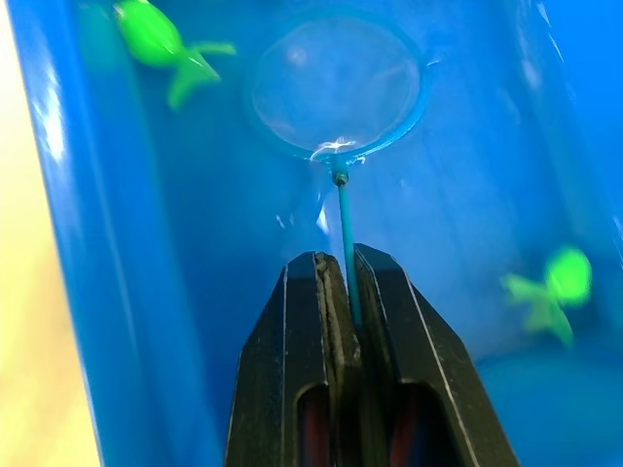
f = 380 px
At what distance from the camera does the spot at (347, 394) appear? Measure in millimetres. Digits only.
62
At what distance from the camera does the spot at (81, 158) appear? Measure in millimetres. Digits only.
82
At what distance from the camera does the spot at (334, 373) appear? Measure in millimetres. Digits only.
61
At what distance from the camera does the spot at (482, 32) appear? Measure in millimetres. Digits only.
160
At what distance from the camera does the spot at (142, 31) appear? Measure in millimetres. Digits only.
128
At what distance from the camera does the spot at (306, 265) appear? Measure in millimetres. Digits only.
81
